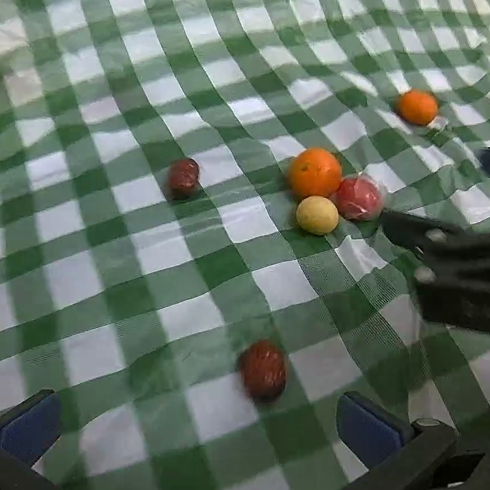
Picture-wise, is the red wrapped fruit at column 360, row 196 up or down from the dark red date?
Answer: up
For the dark red date to end up at the red wrapped fruit at column 360, row 196, does it shift right or left?
Answer: right
Imagine someone sliding the green checked cloth at column 101, row 265 over to the yellow fruit at column 317, row 216. Right or left, in the image?
Answer: right
Given a 6 cm finger opening, is the dark red date too wide?
Answer: No.
From what you can see, is the yellow fruit at column 317, row 216 too wide to fit between fingers opened to 5 cm?
Answer: No.
If the robot picked up the dark red date and carried it over to the yellow fruit at column 317, row 216, would it move up or down in the image?
Answer: up
